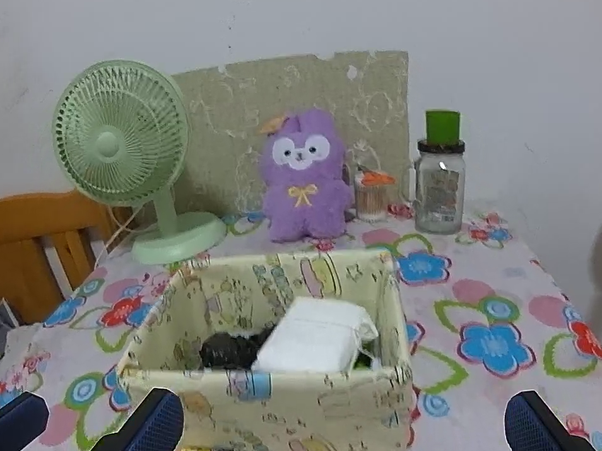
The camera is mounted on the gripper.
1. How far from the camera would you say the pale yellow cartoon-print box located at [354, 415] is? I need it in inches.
Around 9.1 in.
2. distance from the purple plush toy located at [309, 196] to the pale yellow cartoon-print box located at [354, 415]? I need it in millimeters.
Around 395 mm, point to point.
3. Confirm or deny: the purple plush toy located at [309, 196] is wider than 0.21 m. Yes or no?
No
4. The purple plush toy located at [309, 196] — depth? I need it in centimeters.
Its depth is about 56.2 cm.
